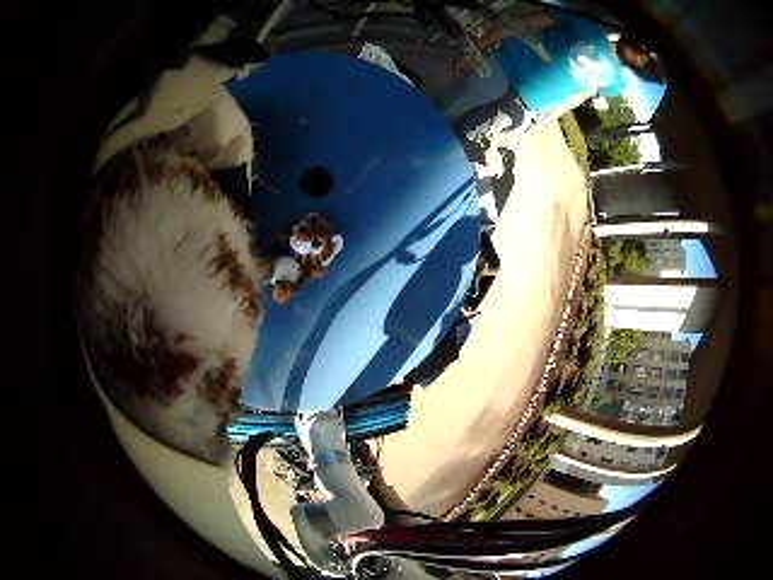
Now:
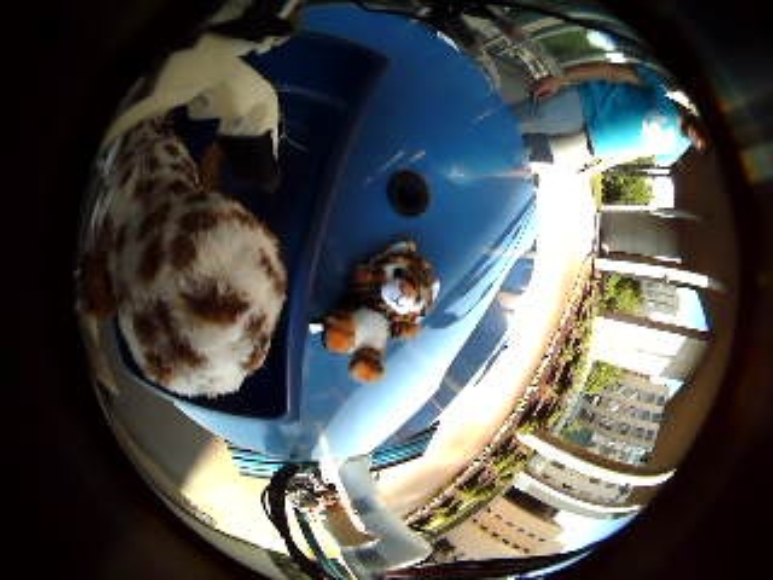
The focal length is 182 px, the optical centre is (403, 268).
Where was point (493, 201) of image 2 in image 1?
[407, 172]
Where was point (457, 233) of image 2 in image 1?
[367, 202]
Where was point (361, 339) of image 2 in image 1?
[279, 275]
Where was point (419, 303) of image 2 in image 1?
[317, 247]
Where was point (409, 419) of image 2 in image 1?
[363, 369]
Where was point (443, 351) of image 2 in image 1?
[376, 302]
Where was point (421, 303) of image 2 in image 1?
[320, 248]
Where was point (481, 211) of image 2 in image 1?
[393, 182]
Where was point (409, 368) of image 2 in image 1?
[343, 316]
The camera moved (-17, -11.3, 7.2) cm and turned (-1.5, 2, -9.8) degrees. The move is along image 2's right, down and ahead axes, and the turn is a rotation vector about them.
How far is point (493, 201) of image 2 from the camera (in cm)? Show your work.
Match in image 1: (407, 172)
Lens distortion: too large to triangulate
Depth by eye ≈ 38.1 cm
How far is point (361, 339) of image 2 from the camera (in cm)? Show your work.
Match in image 1: (279, 275)
Lens distortion: too large to triangulate
Depth by eye ≈ 19.0 cm
